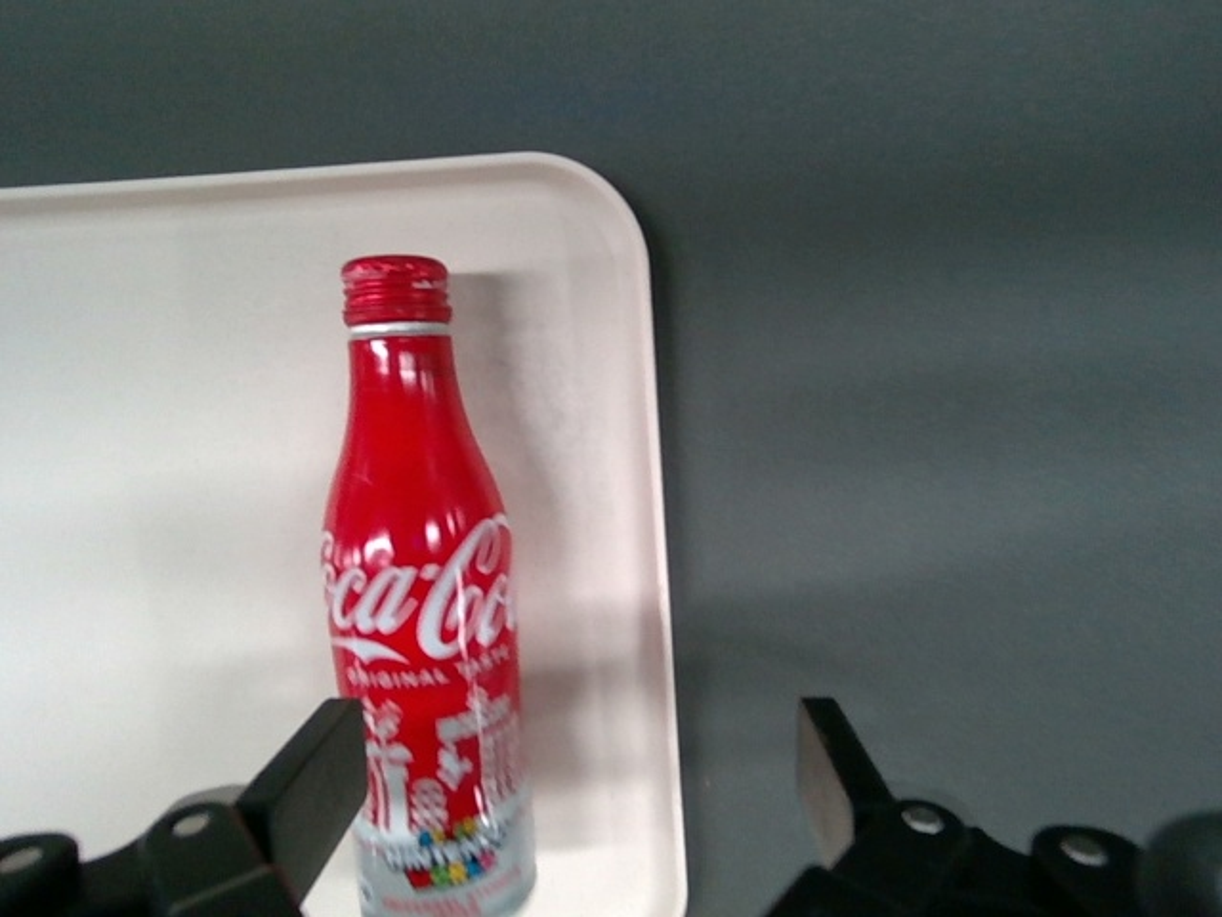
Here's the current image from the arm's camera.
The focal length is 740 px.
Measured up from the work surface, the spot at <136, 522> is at 0in.
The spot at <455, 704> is 2in above the work surface.
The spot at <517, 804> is 2in above the work surface.
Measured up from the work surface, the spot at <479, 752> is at 2in.
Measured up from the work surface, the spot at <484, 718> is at 2in.
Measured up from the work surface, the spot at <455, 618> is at 2in.
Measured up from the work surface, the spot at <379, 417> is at 2in.
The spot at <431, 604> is 2in above the work surface.
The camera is 9in above the work surface.
